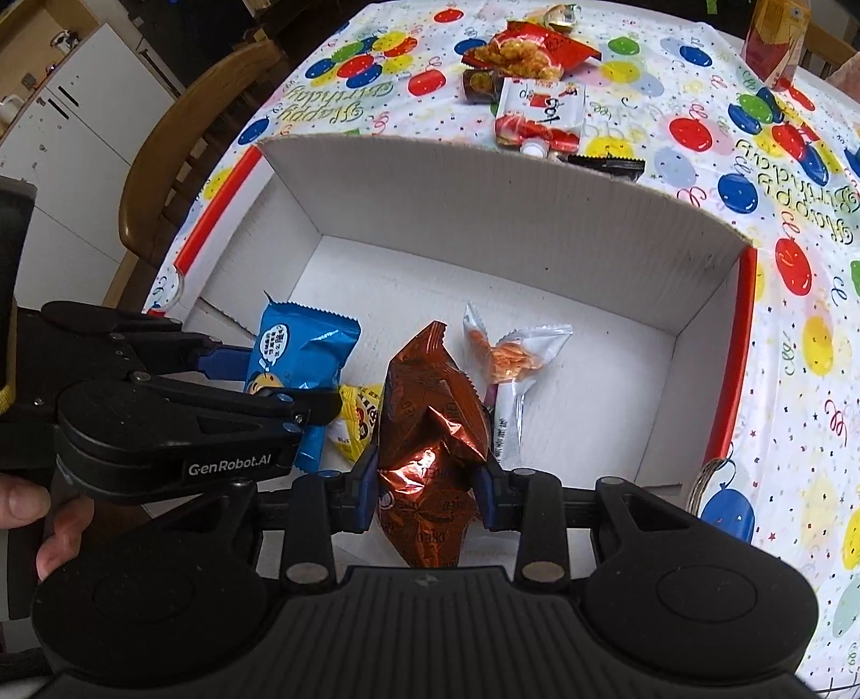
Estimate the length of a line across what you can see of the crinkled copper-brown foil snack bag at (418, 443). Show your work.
True size ≈ 3.5 cm
Edges: (379, 442), (488, 445)
Apparent size = sqrt((488 - 379)^2 + (445 - 442)^2) = 109 px
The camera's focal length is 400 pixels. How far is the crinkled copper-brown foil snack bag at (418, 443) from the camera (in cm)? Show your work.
Depth = focal length * true size / apparent size = 400 * 3.5 / 109 = 12.8 cm
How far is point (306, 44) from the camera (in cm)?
178.6
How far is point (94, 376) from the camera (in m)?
0.11
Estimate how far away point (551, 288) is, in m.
0.24
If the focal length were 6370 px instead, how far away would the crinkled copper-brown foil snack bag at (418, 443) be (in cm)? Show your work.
Depth = focal length * true size / apparent size = 6370 * 3.5 / 109 = 204.5 cm
